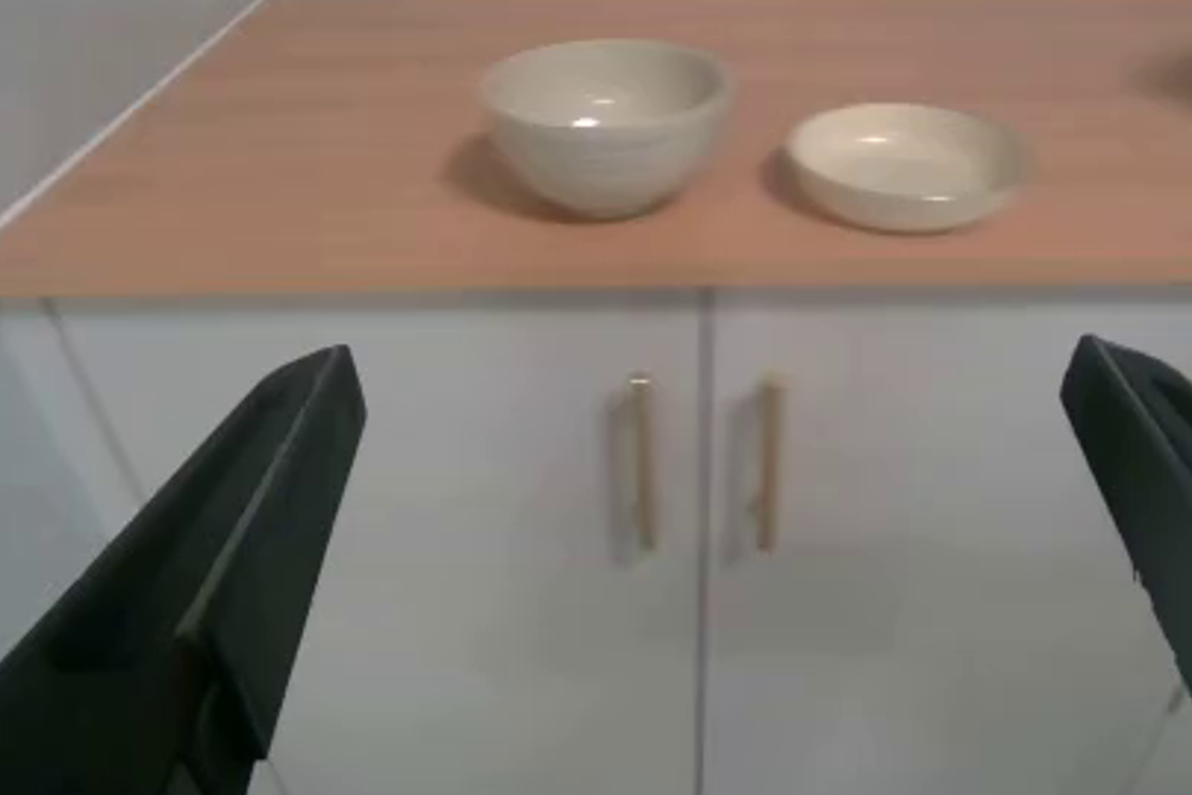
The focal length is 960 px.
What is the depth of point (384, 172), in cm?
60.9
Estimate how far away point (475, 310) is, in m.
0.533
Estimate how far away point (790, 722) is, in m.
0.832
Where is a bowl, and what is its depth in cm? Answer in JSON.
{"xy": [587, 151], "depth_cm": 48.5}
